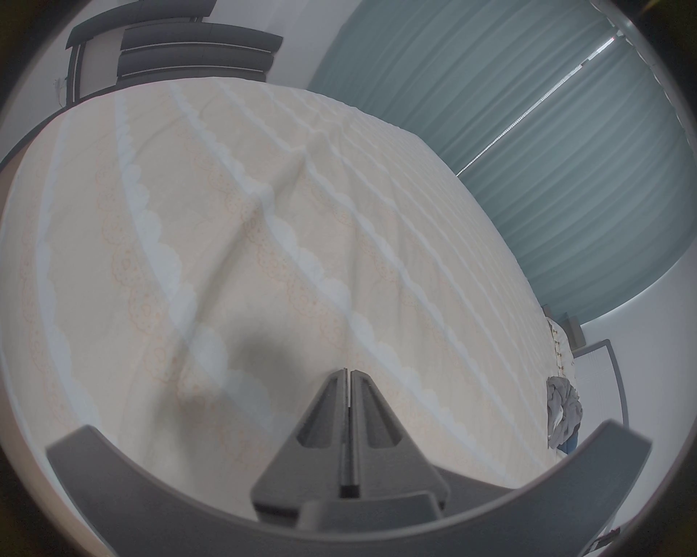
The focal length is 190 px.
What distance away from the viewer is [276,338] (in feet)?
0.302

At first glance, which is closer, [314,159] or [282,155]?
[282,155]

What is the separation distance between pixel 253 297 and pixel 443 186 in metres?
0.583

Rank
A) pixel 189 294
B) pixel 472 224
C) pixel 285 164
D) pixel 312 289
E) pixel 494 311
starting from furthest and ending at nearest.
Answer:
pixel 472 224 > pixel 494 311 > pixel 285 164 > pixel 312 289 > pixel 189 294

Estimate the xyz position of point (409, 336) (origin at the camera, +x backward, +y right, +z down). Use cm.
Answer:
(-14.3, 4.9, 4.7)

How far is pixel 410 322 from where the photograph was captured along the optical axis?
0.150 meters

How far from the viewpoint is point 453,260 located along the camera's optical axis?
257mm

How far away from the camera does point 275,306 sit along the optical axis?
99mm

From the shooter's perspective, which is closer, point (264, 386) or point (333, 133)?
point (264, 386)

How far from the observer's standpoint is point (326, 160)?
197 mm

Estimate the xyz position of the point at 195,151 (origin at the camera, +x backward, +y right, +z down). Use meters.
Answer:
(-0.108, -0.124, -0.103)

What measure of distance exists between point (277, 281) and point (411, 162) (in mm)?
477

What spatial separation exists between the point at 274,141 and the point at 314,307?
18.1 centimetres

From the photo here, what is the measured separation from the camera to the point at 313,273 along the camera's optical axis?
121 millimetres

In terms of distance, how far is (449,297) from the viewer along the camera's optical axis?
0.670 feet

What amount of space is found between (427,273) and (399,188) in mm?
154

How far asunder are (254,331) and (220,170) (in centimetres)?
12.4

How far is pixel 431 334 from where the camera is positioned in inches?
6.23

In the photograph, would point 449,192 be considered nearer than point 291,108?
No

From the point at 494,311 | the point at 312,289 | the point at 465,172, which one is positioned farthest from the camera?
the point at 465,172

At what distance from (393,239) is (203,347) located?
0.179 m

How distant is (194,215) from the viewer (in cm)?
9.2

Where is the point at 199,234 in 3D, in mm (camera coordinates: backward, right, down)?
(-90, -86, -25)
